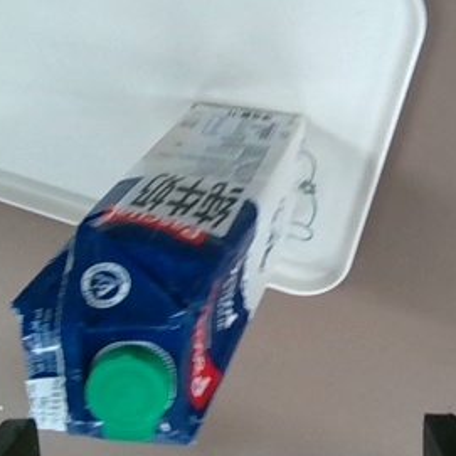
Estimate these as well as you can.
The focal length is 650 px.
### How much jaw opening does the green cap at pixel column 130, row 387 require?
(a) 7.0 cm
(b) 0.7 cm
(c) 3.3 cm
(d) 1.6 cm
(c) 3.3 cm

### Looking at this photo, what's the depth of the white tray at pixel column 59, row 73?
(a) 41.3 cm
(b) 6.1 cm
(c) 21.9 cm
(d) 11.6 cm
(a) 41.3 cm

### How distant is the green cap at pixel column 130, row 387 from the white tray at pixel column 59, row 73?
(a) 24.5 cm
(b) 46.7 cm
(a) 24.5 cm

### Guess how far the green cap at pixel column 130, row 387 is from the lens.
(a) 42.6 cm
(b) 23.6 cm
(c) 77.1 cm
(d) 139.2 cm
(b) 23.6 cm

